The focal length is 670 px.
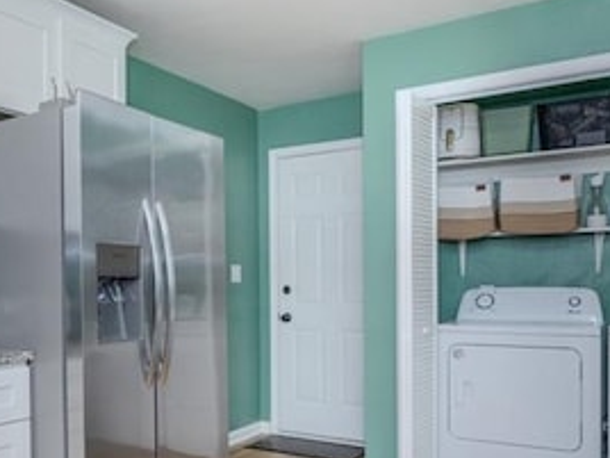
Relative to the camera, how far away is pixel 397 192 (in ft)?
12.1

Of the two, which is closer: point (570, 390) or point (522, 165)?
point (570, 390)

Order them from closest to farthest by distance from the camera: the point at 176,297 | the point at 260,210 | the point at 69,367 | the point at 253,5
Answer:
the point at 69,367 → the point at 176,297 → the point at 253,5 → the point at 260,210

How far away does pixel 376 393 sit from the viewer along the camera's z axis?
3722 millimetres

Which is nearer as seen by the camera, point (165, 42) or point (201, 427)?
point (201, 427)

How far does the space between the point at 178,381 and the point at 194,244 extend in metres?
0.58

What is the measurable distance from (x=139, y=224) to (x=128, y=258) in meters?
0.14

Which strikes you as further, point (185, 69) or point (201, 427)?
point (185, 69)

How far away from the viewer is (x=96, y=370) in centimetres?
219

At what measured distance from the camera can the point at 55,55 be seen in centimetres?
279

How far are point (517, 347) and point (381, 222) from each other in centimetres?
92

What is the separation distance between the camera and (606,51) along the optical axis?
3438 mm

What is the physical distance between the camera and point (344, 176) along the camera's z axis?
4.83 metres

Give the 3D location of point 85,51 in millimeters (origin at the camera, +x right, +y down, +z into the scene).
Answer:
(-995, -796, 2966)

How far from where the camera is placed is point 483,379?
3683mm

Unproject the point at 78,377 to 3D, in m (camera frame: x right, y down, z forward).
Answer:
(-0.76, 0.50, 2.12)

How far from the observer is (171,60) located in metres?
3.91

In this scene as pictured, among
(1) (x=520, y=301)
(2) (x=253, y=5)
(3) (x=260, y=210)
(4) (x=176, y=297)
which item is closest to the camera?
(4) (x=176, y=297)

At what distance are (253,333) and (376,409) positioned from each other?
4.78 feet

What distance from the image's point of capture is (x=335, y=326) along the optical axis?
4.78 metres

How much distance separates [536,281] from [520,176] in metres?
0.60

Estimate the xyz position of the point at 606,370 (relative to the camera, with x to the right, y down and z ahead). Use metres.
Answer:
(1.45, 0.73, 3.69)

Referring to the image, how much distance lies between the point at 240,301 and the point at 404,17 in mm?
2141
